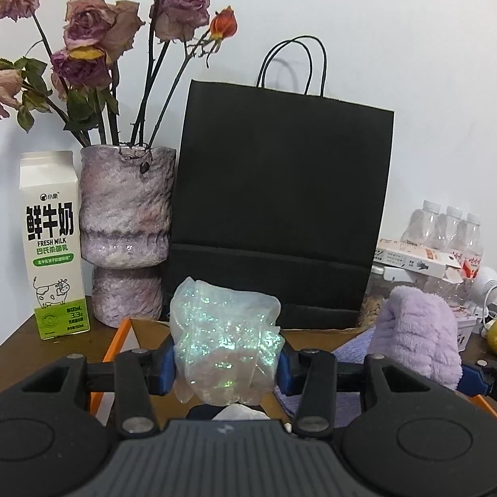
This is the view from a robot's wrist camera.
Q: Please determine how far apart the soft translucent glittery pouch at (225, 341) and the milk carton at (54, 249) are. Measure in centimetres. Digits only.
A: 27.8
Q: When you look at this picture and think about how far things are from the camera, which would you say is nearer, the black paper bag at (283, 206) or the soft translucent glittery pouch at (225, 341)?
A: soft translucent glittery pouch
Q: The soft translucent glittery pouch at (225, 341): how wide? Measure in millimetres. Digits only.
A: 47
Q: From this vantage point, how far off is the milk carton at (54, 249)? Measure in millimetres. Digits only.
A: 308
